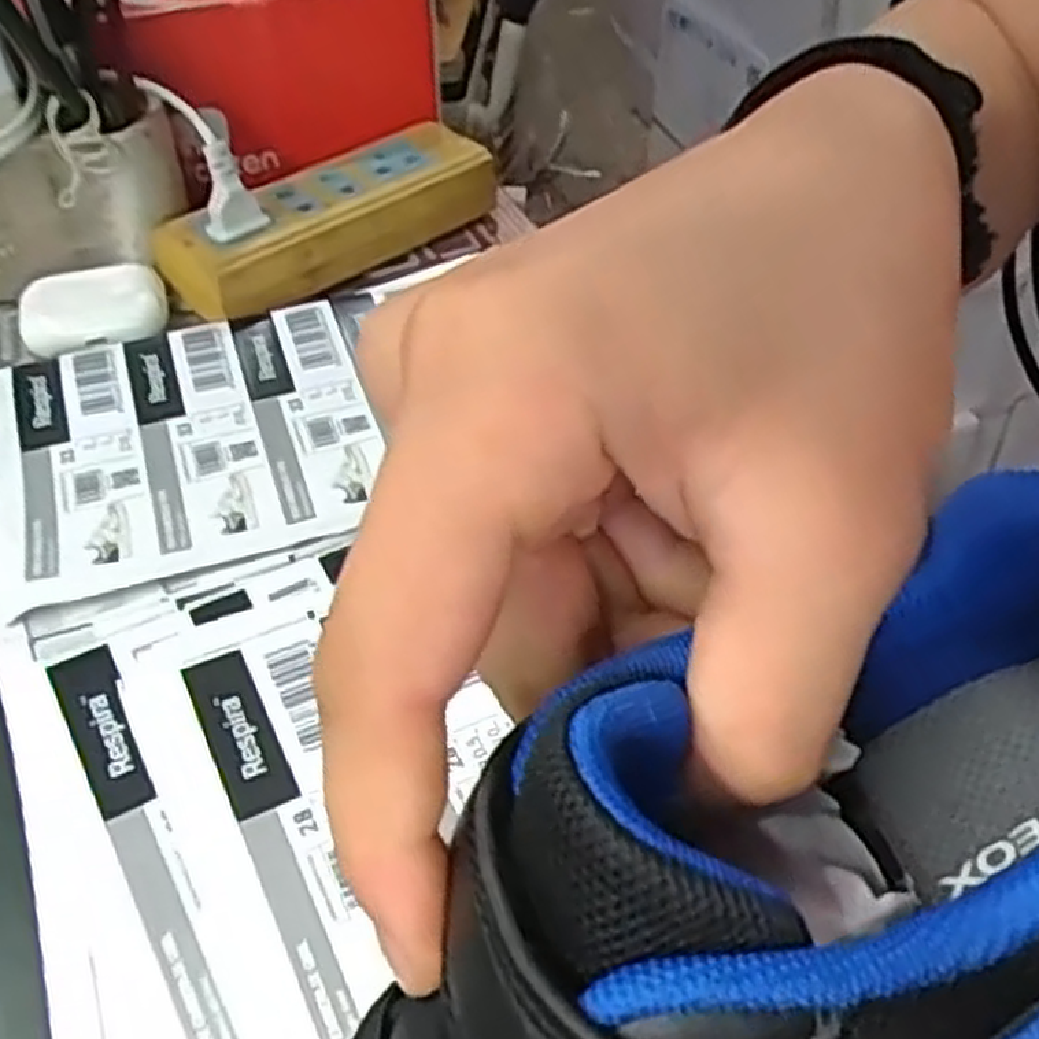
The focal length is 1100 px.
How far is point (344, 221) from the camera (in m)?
0.49
